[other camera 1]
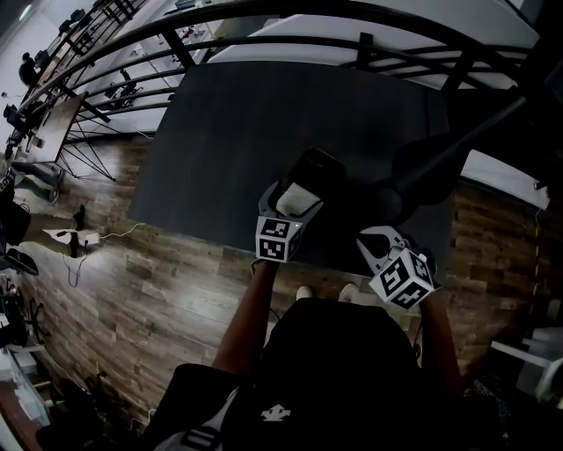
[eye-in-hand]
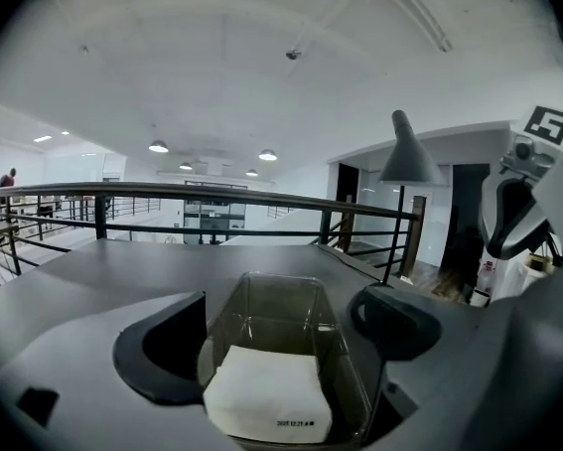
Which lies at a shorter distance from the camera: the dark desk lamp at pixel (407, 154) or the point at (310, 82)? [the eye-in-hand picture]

The dark desk lamp at pixel (407, 154)

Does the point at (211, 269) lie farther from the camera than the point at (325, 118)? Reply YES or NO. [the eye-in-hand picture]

NO

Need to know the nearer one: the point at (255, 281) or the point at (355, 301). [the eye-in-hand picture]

The point at (255, 281)

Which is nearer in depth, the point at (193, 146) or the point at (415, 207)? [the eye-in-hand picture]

The point at (415, 207)

